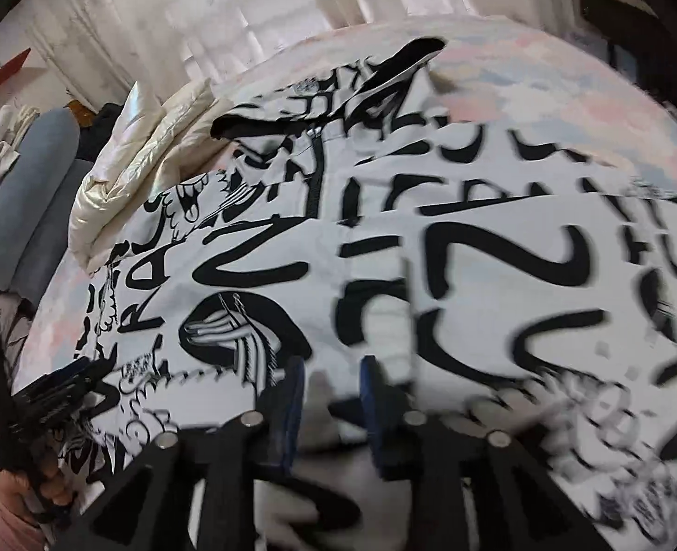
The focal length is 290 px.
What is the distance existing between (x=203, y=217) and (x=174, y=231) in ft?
0.147

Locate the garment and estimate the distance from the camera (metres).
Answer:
[284, 249], 0.169 metres

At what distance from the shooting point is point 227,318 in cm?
16.1

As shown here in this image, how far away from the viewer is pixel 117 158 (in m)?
0.259

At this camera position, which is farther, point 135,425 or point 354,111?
point 354,111

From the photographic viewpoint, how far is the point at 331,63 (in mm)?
454

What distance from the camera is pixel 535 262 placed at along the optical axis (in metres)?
0.130

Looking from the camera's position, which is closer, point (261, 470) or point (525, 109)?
point (261, 470)

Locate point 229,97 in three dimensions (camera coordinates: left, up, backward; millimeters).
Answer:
(275, 463, -591)

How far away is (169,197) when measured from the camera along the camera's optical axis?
27.9 cm

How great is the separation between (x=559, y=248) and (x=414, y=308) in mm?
96

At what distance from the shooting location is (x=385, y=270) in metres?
0.139

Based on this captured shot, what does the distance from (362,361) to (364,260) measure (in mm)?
55

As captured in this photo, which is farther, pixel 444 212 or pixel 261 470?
pixel 444 212

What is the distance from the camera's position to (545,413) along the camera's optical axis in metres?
0.089

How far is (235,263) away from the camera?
0.176 meters

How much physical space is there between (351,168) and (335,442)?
0.202 meters

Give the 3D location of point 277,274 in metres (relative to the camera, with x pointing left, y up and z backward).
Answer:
(0.035, 0.001, -0.161)
